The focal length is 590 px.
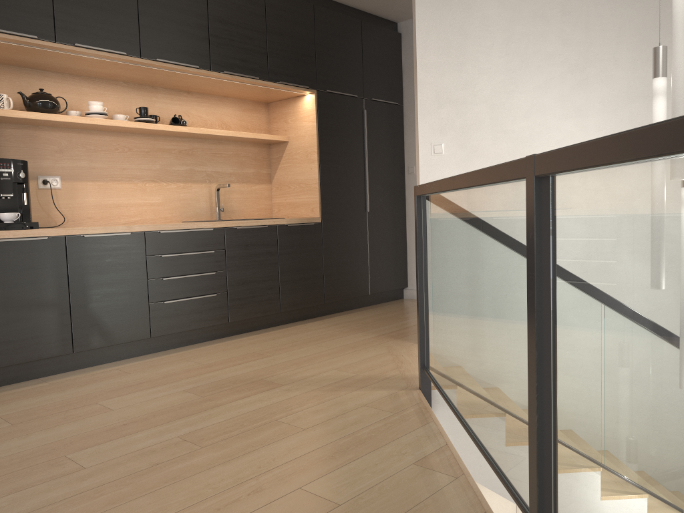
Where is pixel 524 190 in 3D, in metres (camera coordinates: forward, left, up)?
(1.45, -0.44, 0.16)

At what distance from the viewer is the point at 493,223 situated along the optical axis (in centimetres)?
170

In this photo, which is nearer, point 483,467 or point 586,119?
point 483,467

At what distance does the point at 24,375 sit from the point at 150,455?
5.02 feet

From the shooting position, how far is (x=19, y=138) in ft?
12.4

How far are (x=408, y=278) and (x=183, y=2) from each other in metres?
3.24

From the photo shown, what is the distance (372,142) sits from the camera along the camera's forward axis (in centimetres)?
544

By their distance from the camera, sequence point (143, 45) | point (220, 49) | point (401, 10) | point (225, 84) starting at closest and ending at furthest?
1. point (143, 45)
2. point (220, 49)
3. point (225, 84)
4. point (401, 10)

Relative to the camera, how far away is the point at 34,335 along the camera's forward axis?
130 inches

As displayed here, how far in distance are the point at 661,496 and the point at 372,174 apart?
15.4ft

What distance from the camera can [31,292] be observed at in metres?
3.29

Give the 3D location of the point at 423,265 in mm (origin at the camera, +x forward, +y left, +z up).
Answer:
(2868, -393, -44)

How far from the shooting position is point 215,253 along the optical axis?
4194 mm

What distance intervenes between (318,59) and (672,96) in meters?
3.00

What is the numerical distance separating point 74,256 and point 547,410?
9.68ft

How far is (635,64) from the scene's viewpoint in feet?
12.5

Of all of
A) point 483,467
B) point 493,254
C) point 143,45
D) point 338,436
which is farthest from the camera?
point 143,45

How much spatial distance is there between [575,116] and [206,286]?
272 cm

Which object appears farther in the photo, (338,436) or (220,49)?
(220,49)

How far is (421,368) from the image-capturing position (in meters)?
2.91

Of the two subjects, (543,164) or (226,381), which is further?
(226,381)

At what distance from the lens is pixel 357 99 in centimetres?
527

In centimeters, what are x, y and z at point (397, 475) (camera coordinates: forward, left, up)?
(199, -19, -74)
